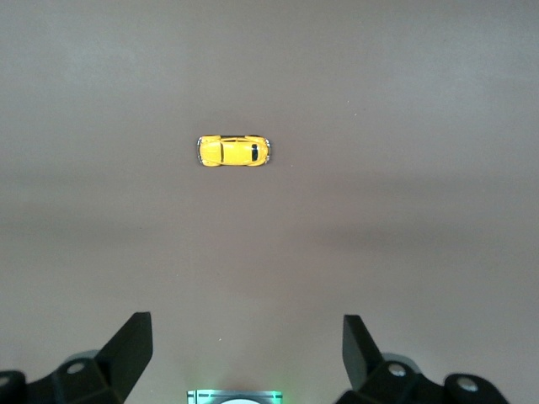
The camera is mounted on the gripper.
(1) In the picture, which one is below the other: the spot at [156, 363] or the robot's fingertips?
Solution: the spot at [156, 363]
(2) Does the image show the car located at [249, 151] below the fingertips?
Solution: no
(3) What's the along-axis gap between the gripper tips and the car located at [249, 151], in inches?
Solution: 13.3 in
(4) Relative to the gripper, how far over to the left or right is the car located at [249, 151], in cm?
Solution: 1.9 cm left
